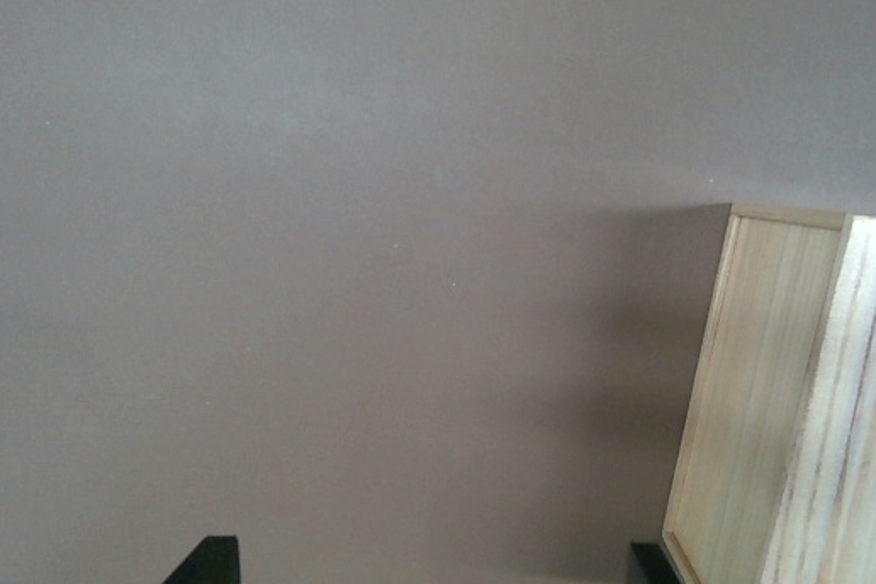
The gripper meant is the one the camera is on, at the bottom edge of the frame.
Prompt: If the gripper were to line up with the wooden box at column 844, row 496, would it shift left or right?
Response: right

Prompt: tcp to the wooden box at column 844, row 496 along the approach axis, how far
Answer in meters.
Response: 0.280

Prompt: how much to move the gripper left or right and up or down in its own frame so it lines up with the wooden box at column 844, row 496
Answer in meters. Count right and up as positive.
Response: (0.264, -0.076)

